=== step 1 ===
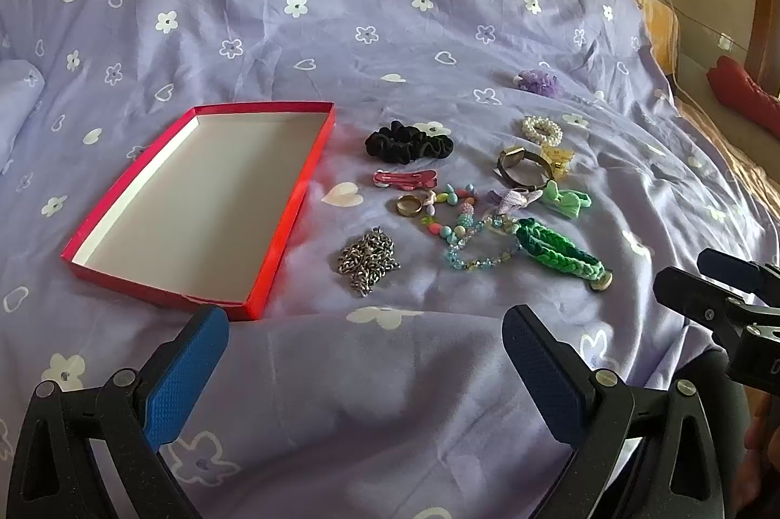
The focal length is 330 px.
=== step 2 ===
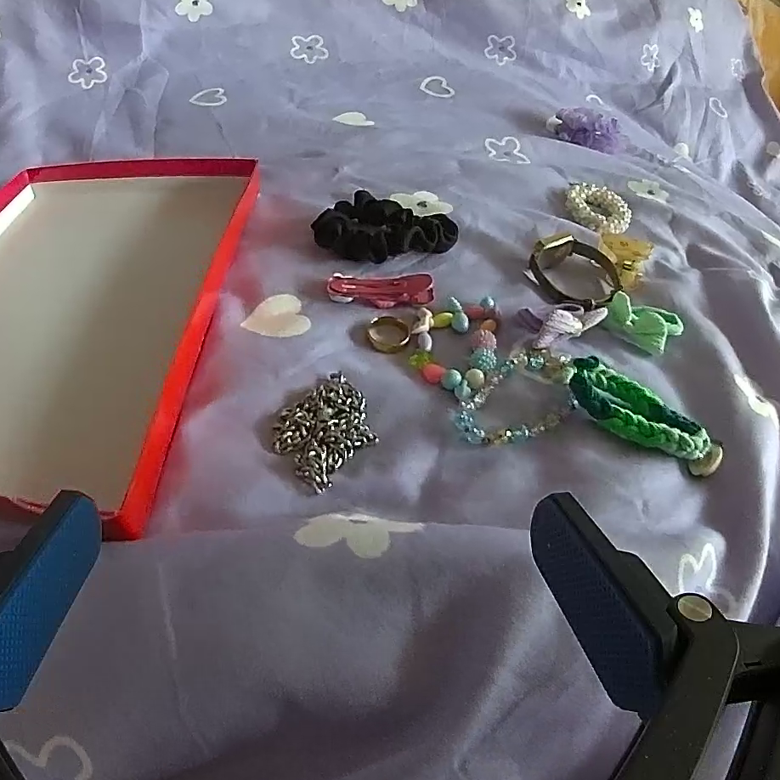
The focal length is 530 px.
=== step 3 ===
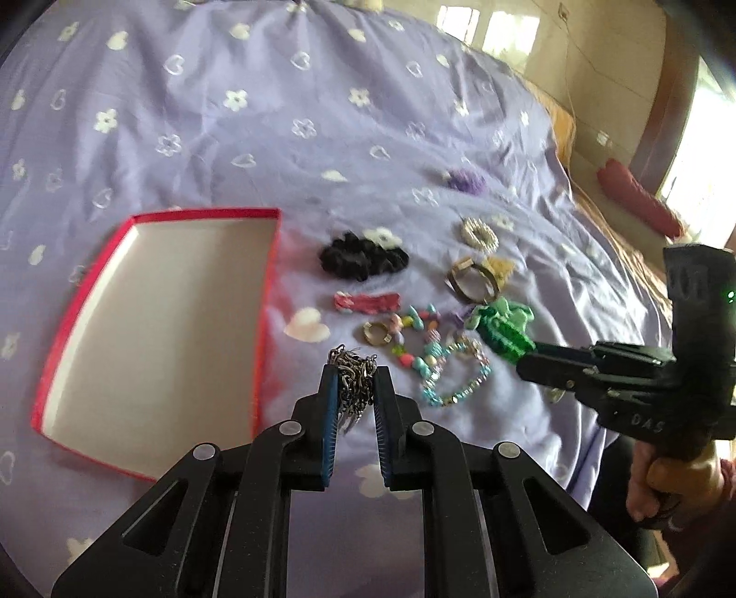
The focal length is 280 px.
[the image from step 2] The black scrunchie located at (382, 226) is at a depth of 32.1 centimeters.
